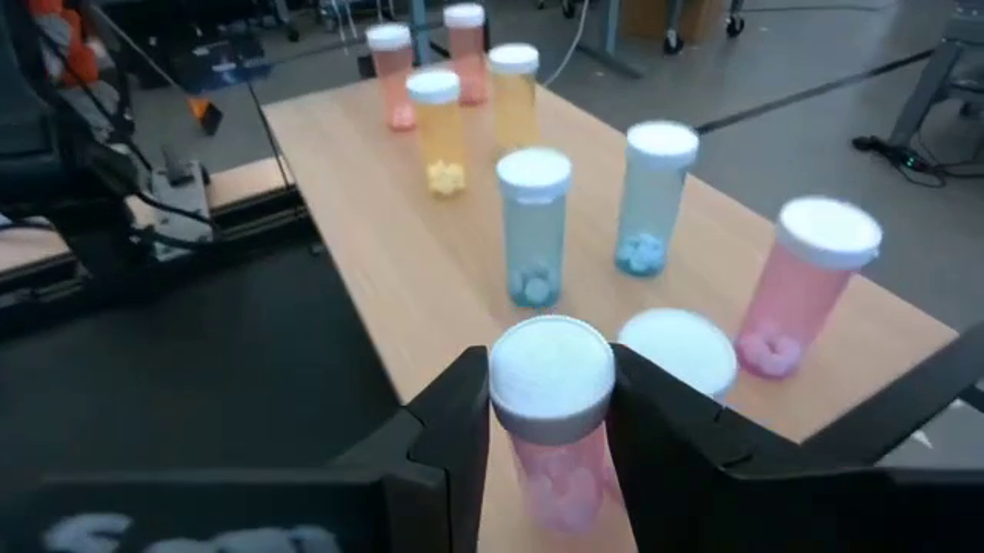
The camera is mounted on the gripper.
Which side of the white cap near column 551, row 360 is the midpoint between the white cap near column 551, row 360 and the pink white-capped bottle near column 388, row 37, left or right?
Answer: left
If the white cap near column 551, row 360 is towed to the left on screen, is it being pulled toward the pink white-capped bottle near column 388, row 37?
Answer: yes
